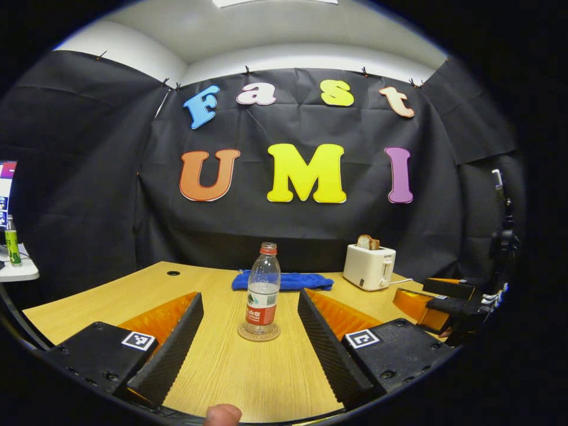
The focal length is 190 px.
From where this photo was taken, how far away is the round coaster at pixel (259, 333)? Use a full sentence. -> The round coaster at pixel (259, 333) appears at a camera distance of 284 mm.
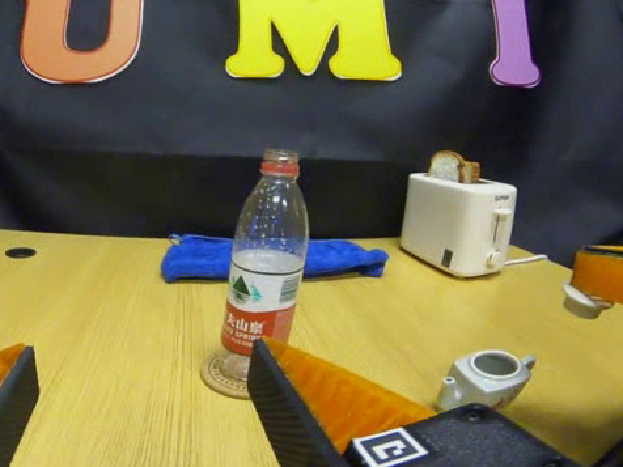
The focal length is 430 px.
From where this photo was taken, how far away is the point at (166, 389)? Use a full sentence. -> The point at (166, 389) appears at a camera distance of 300 mm.
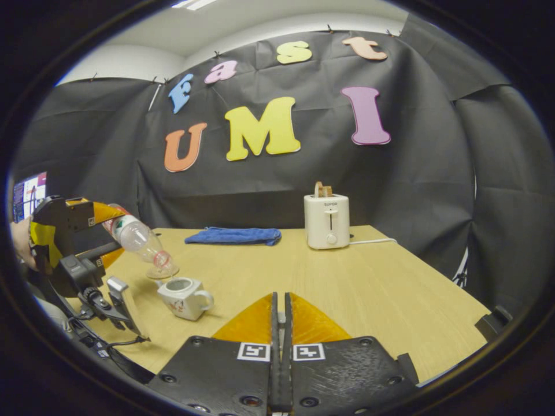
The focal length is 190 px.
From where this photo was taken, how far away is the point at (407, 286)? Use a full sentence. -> The point at (407, 286) appears at a camera distance of 239 mm.
